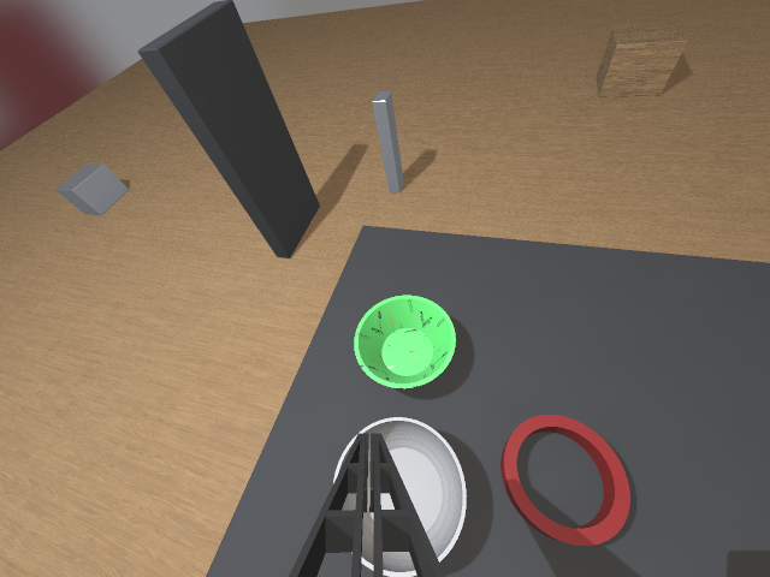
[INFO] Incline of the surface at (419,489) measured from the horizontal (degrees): 0
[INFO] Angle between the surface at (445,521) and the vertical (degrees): 33
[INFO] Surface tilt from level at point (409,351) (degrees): 0
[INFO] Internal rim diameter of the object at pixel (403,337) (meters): 0.104
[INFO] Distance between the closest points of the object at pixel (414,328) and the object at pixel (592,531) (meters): 0.083
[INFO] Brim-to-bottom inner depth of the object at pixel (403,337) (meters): 0.036
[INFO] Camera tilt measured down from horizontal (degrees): 54
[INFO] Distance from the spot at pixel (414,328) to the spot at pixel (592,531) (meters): 0.241
